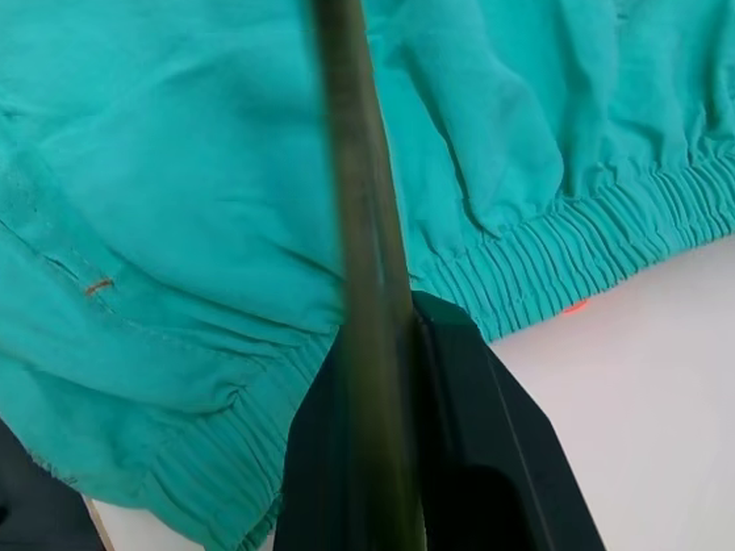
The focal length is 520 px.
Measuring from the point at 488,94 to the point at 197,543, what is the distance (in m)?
0.121

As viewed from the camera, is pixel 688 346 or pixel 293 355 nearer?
pixel 293 355

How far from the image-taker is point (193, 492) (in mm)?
105

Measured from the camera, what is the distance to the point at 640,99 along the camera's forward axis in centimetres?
15.6

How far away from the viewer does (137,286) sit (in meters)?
0.109

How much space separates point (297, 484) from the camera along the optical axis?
0.201 ft

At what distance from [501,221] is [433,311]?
6.0 centimetres

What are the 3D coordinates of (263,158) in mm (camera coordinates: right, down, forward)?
(-24, -27, 117)

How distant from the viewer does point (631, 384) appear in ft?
0.531

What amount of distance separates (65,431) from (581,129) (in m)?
0.145

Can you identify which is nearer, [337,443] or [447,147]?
[337,443]

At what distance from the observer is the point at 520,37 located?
141mm

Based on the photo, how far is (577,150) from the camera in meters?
0.143

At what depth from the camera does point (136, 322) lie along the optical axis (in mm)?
109

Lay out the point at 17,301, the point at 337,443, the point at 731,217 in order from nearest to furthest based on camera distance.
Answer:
the point at 337,443
the point at 17,301
the point at 731,217

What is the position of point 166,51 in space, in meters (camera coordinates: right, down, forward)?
(-0.047, -0.053, 0.118)

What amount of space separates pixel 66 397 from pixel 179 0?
9.4 centimetres

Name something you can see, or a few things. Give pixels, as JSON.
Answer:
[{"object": "wire", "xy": [359, 209]}]
